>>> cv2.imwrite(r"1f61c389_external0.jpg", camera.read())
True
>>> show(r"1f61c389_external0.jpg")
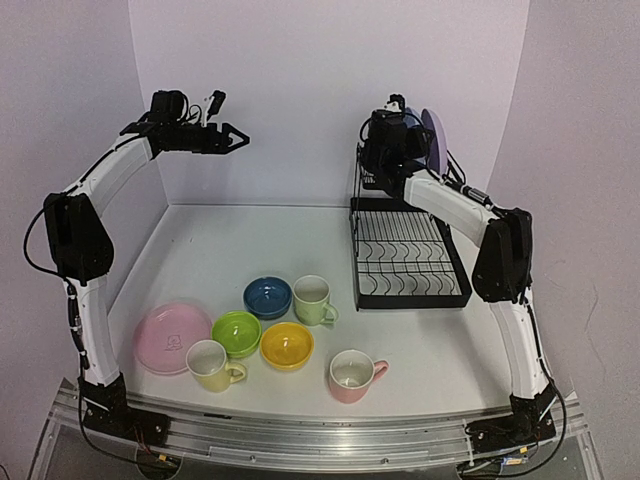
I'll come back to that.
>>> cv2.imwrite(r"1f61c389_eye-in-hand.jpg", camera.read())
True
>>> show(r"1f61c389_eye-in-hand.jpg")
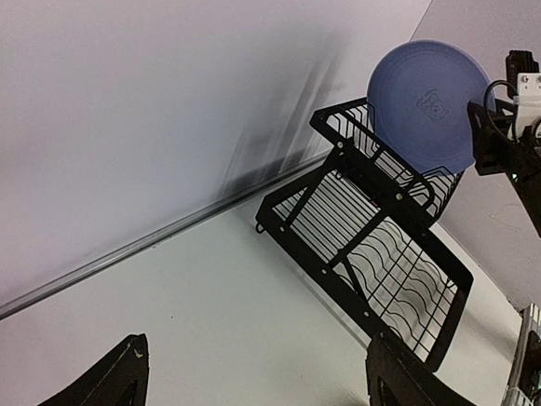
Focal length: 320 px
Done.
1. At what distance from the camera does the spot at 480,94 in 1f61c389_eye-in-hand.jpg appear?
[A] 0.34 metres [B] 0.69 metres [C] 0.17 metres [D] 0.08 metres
A
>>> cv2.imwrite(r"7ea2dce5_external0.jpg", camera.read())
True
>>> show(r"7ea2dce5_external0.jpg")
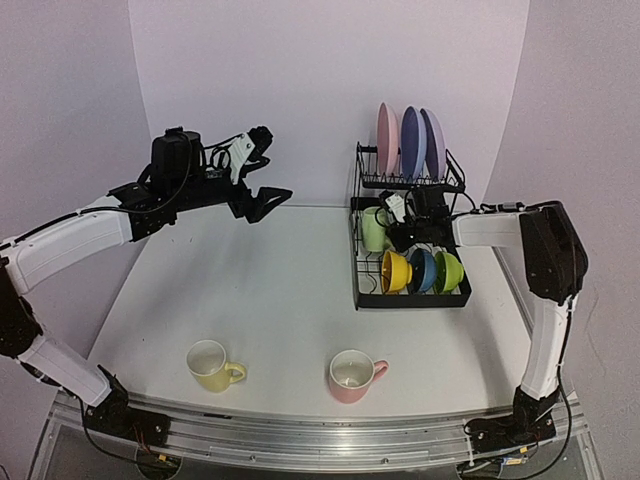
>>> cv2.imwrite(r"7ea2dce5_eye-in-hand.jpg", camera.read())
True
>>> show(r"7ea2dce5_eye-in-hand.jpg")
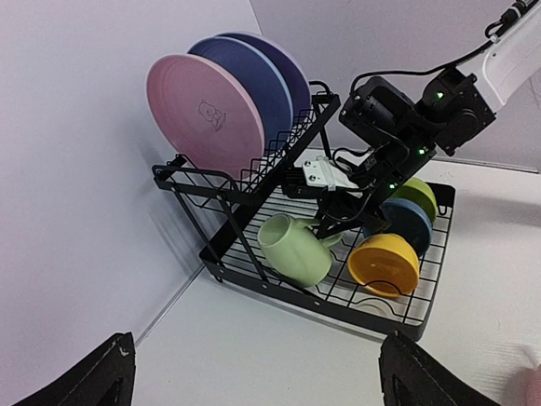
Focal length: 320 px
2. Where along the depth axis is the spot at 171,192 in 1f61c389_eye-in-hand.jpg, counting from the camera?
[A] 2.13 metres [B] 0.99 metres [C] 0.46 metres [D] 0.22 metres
C
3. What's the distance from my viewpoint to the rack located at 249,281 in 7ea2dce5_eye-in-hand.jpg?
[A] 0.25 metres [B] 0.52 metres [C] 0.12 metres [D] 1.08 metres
B
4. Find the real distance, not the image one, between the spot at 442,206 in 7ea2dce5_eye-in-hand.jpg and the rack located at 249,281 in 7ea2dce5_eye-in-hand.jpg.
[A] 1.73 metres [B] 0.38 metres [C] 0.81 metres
B
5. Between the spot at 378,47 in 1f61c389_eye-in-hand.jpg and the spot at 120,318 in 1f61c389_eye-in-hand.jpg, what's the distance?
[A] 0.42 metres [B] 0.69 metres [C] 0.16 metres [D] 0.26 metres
B
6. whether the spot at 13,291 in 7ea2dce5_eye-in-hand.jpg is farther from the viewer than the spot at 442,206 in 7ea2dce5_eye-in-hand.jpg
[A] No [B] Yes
A
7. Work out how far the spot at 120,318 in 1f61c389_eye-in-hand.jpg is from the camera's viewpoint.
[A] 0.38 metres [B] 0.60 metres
A
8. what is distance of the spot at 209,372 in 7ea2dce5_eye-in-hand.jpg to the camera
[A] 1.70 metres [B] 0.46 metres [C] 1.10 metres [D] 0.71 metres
B
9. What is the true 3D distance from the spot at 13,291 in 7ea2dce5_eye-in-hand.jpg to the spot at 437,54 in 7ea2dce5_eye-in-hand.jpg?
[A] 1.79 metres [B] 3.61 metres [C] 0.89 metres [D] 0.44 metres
C
